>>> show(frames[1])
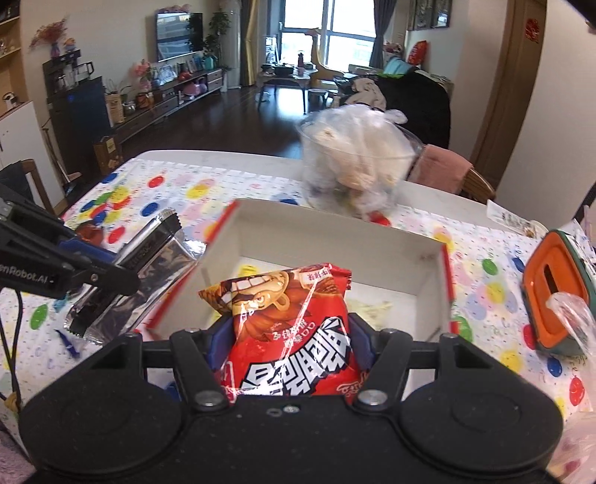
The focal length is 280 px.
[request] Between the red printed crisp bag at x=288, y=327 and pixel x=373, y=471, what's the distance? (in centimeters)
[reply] 9 cm
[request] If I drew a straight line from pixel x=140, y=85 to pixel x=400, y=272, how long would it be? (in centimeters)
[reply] 346 cm
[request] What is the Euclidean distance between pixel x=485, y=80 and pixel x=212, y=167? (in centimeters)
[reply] 202 cm
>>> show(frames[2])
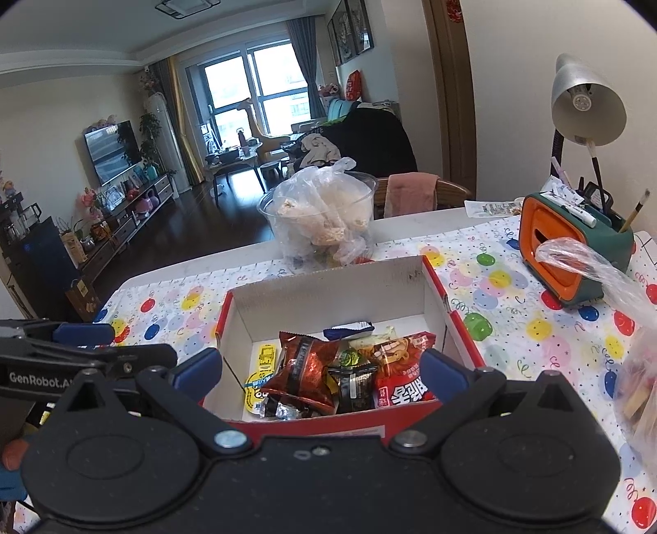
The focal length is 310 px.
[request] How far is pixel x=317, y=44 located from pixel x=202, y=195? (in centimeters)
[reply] 290 cm
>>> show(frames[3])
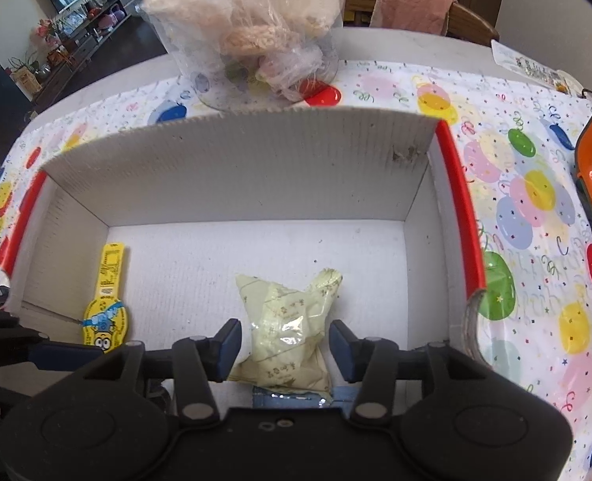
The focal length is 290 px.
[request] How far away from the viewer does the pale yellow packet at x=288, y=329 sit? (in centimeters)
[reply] 15 cm
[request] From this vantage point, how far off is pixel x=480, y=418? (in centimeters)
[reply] 5 cm
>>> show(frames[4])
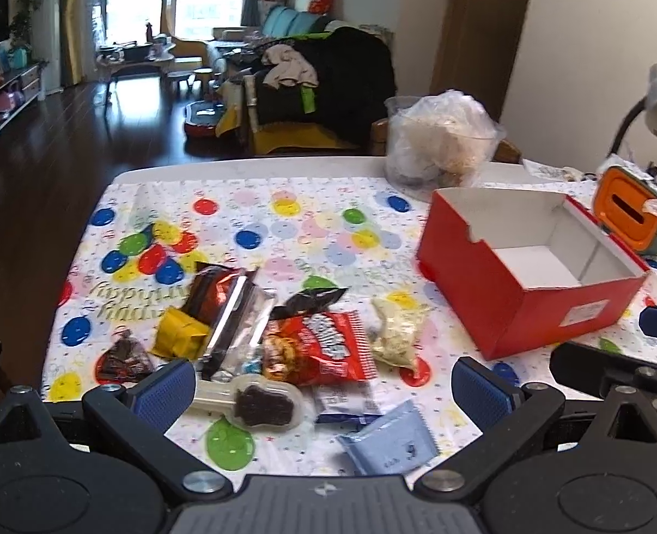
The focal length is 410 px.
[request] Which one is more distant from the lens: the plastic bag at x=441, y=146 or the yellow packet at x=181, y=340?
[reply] the plastic bag
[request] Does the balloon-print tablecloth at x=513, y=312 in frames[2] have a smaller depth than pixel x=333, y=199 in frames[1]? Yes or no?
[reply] yes
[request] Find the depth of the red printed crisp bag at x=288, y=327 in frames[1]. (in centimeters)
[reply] 13 cm
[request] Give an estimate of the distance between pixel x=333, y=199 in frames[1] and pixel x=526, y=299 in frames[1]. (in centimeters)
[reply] 42 cm
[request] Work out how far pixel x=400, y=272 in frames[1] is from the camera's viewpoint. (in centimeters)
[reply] 36 cm
